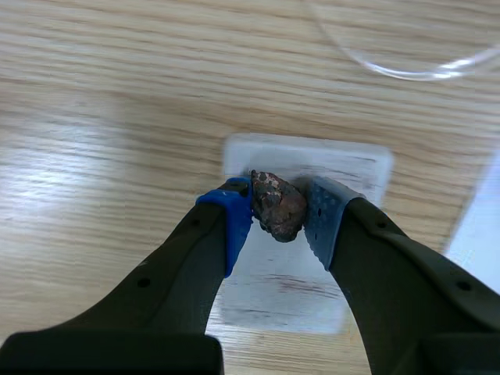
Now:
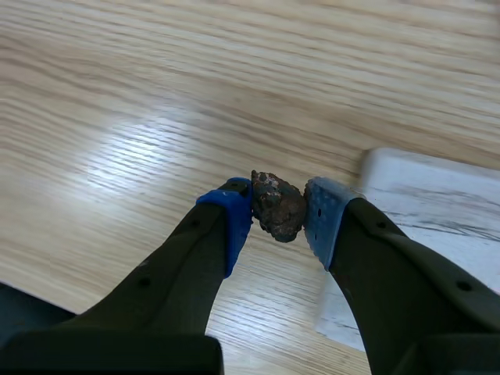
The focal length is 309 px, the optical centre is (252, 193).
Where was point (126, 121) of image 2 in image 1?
out of view
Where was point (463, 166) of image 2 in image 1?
[307, 140]
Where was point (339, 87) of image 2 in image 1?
[182, 79]
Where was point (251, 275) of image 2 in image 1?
hidden
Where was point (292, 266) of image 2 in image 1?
hidden
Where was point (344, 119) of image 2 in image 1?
[196, 110]
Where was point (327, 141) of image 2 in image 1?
[186, 135]
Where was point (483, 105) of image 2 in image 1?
[314, 82]
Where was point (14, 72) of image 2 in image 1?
out of view
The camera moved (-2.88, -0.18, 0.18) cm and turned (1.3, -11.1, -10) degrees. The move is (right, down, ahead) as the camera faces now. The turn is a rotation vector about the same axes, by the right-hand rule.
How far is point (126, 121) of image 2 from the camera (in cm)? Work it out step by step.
Same point in image 1: out of view, so can't triangulate
Estimated depth ≈ 15.0 cm
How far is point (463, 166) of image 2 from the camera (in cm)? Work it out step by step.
Same point in image 1: (307, 140)
Lens distortion: small
Corrected for the turn = (307, 140) rotated by (-1.3, 11.1, 10) degrees = (380, 161)
Disparity in x = 380 − 463 = -83 px
Pixels from centre = 380 − 252 = 128 px
Depth = (focal length × move right − pixels from centre × move ahead) / disparity = (309 × (-2.88) − 128 × 0.18) / (-83) = (-889.92 − 23.04) / (-83) = -912.96 / (-83) = 11.0 cm
